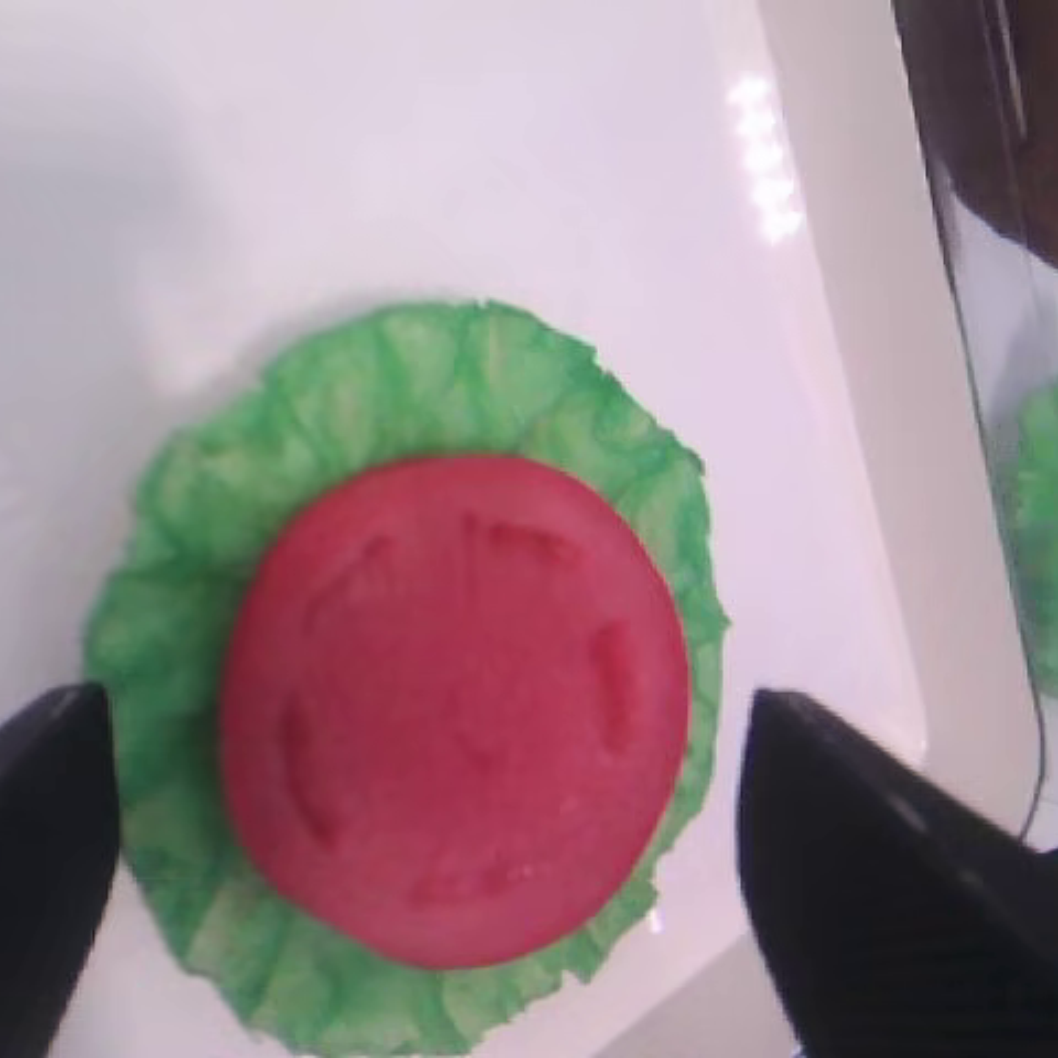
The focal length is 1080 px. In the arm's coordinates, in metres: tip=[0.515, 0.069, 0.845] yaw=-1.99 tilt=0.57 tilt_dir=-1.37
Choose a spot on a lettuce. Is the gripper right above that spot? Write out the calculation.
Lettuce: at (188, 664)
Spot straight below the gripper: (318, 669)
Error right in the picture ≈ -0.014 m
Error up in the picture ≈ -0.002 m
Picture right, in the arm's axes = (cos(yaw), sin(yaw)) = (cos(-1.99), sin(-1.99)) = (-0.407, -0.913)
Picture up, in the arm's axes = (-sin(yaw), cos(yaw)) = (0.913, -0.407)
Move = error right × picture right + error up × picture up = -0.014 × (-0.407, -0.913) + (-0.002) × (0.913, -0.407) = (0.004, 0.014) m
Target = tip + move = (0.515, 0.069) + (0.004, 0.014) = (0.519, 0.083) m
Distance to move = √(0.004² + 0.014²) = 0.015 m
Lined up (within 0.02 m)? 0.015 < 0.02, so yes
